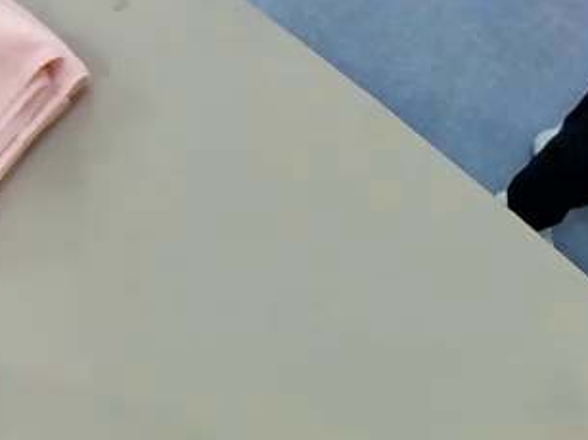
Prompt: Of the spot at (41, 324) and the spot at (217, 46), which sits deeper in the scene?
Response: The spot at (217, 46)

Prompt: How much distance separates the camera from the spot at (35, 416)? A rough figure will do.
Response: 0.63 m

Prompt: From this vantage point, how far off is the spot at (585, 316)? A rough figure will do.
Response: 0.66 m

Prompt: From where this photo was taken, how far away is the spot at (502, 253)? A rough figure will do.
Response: 0.69 m

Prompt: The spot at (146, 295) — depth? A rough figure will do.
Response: 0.68 m

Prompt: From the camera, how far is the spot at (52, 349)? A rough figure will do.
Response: 0.66 m

